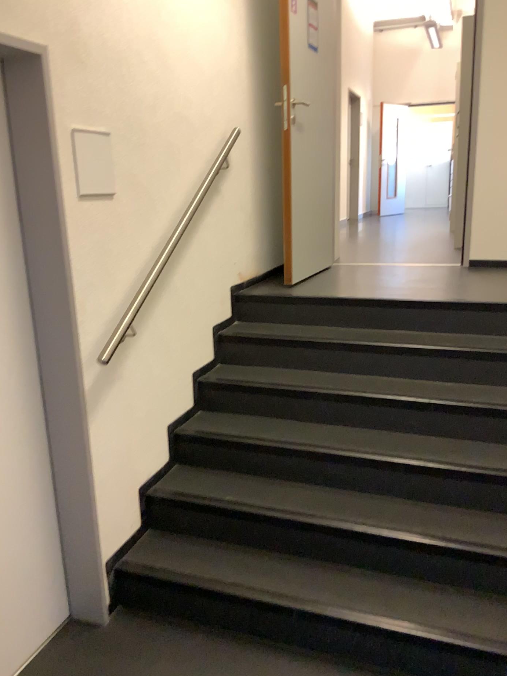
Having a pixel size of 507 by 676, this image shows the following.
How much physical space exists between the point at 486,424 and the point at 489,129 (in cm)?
218

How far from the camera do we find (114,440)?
91.1 inches

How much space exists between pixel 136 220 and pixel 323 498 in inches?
53.3

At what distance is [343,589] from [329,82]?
9.30 feet

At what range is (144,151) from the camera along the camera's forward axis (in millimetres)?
2363

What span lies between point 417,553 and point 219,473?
2.97 feet

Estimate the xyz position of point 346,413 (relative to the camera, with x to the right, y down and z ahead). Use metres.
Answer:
(0.42, 0.35, 2.69)

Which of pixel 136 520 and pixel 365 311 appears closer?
pixel 136 520

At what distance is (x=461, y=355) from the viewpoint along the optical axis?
2.78 metres

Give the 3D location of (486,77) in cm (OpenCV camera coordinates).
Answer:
(146, -164, 366)

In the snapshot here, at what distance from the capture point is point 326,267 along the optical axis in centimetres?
373

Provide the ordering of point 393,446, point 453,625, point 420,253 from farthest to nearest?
point 420,253 → point 393,446 → point 453,625

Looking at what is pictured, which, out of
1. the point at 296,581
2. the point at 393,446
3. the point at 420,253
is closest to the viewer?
the point at 296,581

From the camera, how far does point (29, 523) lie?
2.05 metres

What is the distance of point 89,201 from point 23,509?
1087 millimetres

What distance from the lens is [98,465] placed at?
87.0 inches

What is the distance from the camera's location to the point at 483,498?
2259mm

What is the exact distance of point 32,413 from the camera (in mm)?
2025

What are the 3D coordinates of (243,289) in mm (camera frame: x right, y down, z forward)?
(-56, -289, 3481)

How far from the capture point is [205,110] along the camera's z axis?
2.87m

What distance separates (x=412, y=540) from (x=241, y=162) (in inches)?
88.8

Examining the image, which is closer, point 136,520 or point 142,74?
point 142,74

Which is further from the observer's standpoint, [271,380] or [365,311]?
[365,311]
